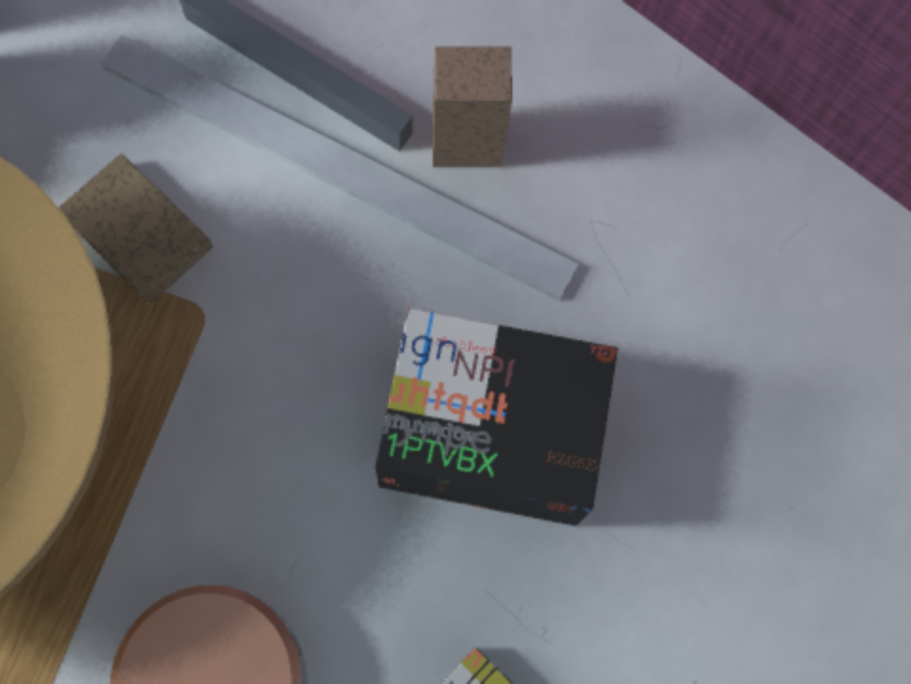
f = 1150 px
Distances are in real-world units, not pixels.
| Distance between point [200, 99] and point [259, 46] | 43 mm |
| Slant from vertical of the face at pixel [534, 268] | 89 deg |
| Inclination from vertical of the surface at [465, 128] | 0 deg |
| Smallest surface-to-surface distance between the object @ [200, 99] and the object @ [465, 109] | 14 mm |
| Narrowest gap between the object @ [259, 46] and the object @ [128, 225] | 87 mm |
